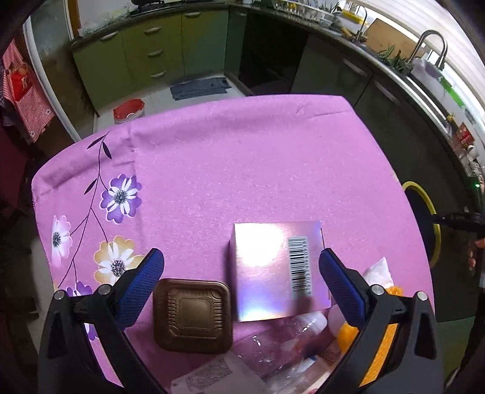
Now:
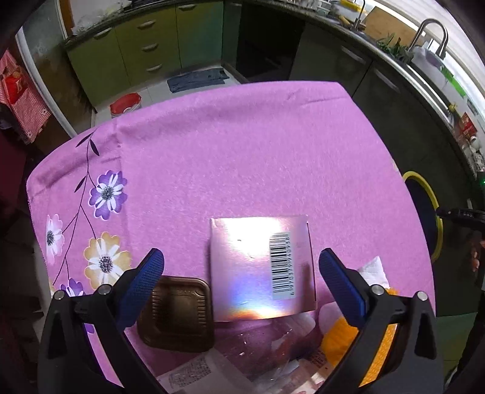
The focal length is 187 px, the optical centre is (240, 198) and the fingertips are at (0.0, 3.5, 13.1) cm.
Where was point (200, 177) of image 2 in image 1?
[216, 185]
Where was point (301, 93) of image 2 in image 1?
[309, 107]
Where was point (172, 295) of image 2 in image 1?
[188, 299]
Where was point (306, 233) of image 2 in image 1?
[320, 237]
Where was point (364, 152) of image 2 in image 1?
[367, 163]
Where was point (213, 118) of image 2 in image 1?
[227, 128]
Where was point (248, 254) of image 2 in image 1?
[269, 256]
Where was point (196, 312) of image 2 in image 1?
[212, 315]
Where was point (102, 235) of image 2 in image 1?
[114, 238]
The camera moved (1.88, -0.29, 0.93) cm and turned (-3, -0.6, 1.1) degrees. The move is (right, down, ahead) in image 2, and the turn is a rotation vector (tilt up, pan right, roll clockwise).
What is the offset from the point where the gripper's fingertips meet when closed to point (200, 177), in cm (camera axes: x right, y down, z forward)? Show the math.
Match in image 1: (216, 185)
Lens distortion: small
Without the rotation = (216, 185) rotated by (3, 0.6, -1.1) degrees = (218, 176)
Shift in x = 218 - 200 = 18 px
Pixels from centre = 218 - 240 = -22 px
Depth = (focal length * move right - pixels from centre * move ahead) / shift = (187 * 1.88 - (-22) * 0.93) / 18 = (351.56 - (-20.46)) / 18 = 372.02 / 18 = 20.7 cm
Right of the camera ≈ -4.6 cm
Down from the camera ≈ -2.4 cm
From the fingertips = (right, down, depth) - fingertips = (-4.6, -2.4, 20.7) - (0.0, 3.5, 13.1) = (-4.6, -5.9, 7.6) cm
Is that point where the fingertips would close? no
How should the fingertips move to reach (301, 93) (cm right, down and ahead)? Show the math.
Match in image 1: (309, 107)
Lens distortion: too large to triangulate
Depth by eye ≈ 26.2 cm
Right of the camera ≈ 10.0 cm
Down from the camera ≈ -17.4 cm
From the fingertips = (right, down, depth) - fingertips = (10.0, -17.4, 26.2) - (0.0, 3.5, 13.1) = (10.0, -20.9, 13.1) cm
Is that point where the fingertips would close? no
